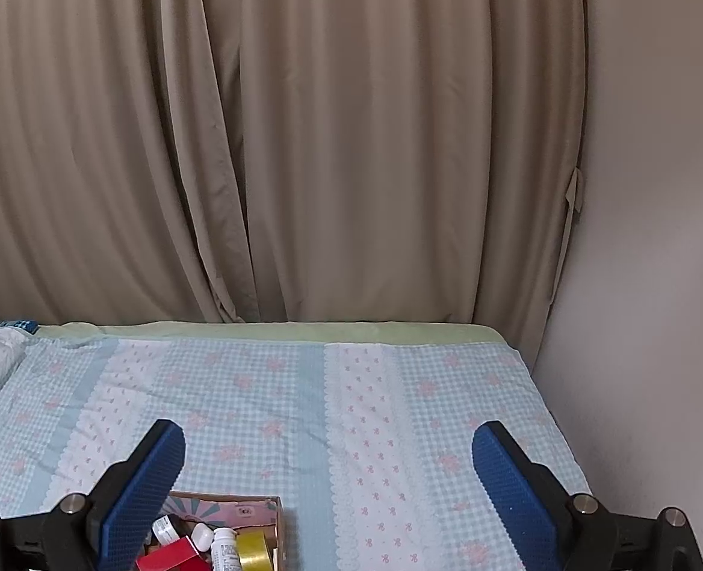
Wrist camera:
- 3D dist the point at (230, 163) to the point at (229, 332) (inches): 18
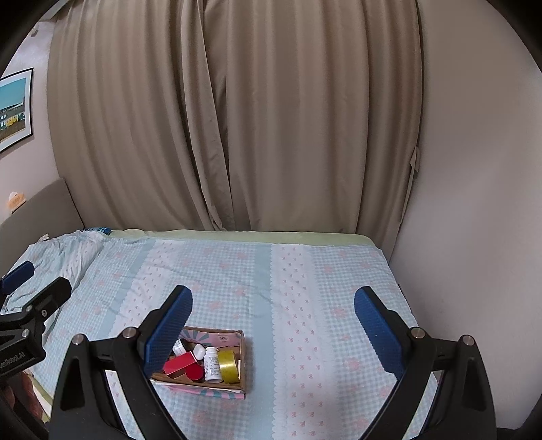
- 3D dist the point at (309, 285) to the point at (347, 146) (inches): 23
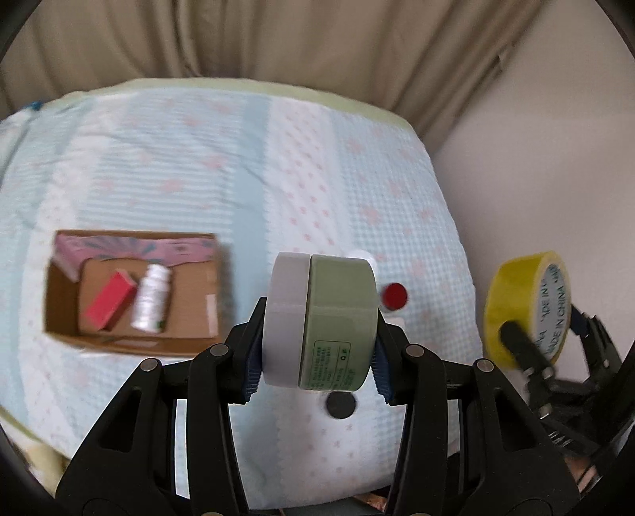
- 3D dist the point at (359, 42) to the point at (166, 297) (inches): 31
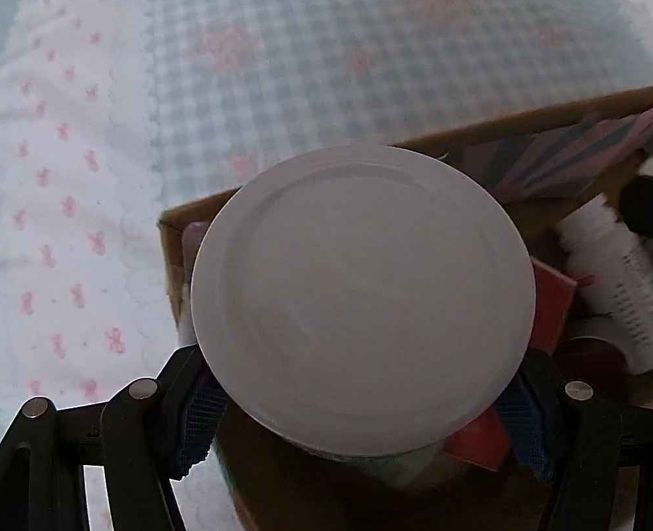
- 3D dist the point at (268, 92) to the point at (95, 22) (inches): 8
